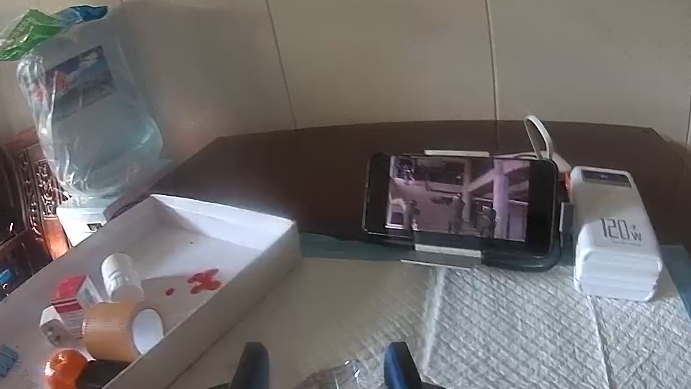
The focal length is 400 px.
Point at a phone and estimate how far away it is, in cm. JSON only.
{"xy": [495, 206], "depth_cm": 28.1}
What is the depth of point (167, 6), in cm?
69.7
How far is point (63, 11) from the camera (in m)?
0.615
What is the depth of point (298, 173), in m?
0.533
